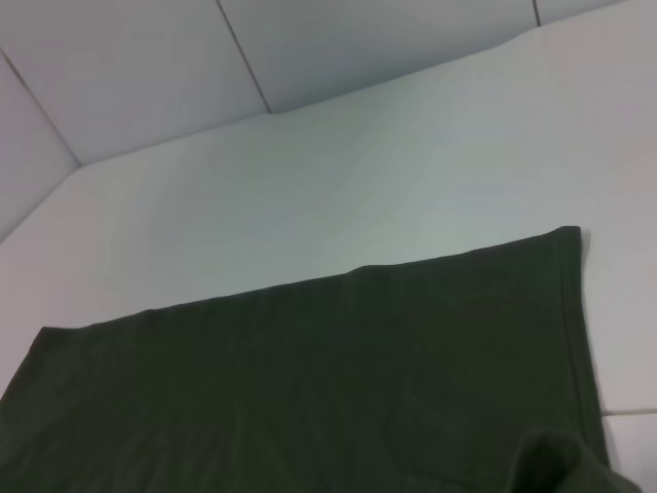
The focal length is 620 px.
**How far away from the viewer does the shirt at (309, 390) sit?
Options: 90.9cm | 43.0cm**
43.0cm

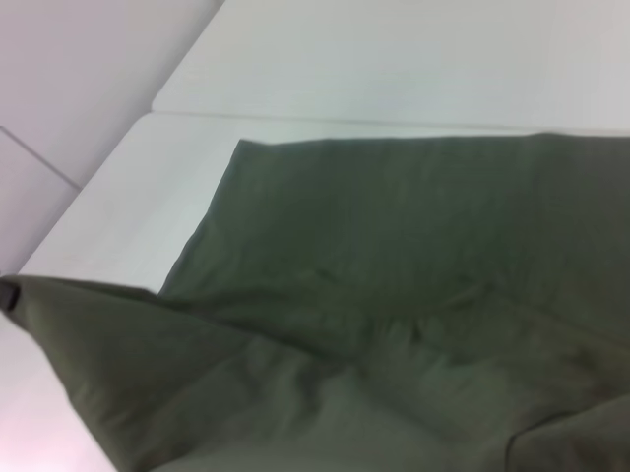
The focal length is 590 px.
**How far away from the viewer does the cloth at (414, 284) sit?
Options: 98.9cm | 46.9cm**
46.9cm

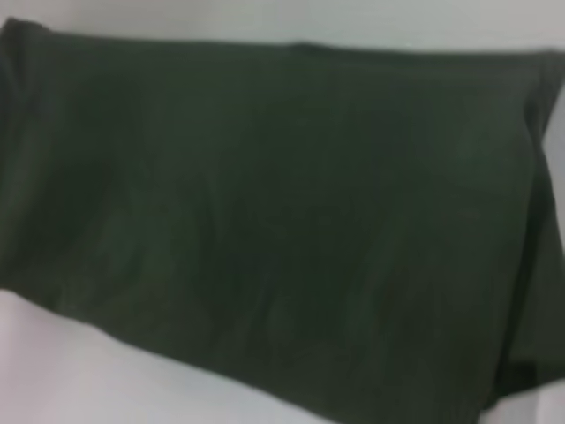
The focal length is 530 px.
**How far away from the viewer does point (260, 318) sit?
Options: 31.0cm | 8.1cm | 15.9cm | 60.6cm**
31.0cm

